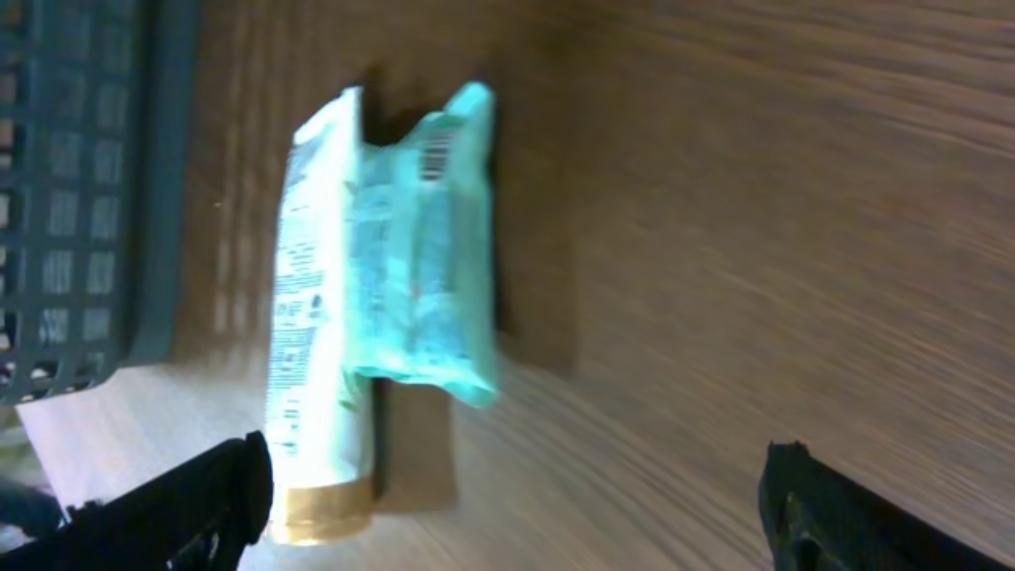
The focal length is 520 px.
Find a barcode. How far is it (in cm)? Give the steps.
Position in the image: (438, 143)
Edge pixels: (428, 182), (440, 132)
Apparent size = √((440 − 428)² + (182 − 132)²) = 51 px
Physical size ≈ 2.2 cm
Distance from the camera = focal length × physical size / apparent size = 520 × 2.2 / 51 = 22.4 cm
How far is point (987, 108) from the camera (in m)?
0.14
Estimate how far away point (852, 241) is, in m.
0.16
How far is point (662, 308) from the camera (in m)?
0.19
